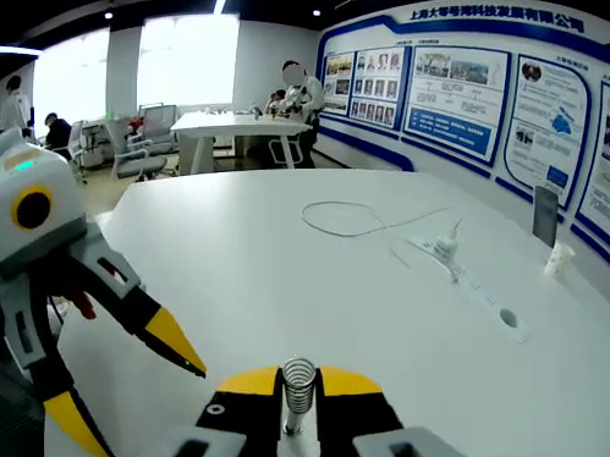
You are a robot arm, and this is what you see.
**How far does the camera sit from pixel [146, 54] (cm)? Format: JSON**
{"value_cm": 293}

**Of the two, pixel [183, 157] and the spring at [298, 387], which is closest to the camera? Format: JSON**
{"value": "spring at [298, 387]"}

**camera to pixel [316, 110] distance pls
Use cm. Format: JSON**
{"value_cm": 240}

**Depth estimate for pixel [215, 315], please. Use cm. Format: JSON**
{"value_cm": 26}

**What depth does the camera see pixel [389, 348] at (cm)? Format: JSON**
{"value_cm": 25}

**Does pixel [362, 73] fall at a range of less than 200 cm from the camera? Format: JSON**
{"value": false}

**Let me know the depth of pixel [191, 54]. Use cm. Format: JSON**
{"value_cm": 328}

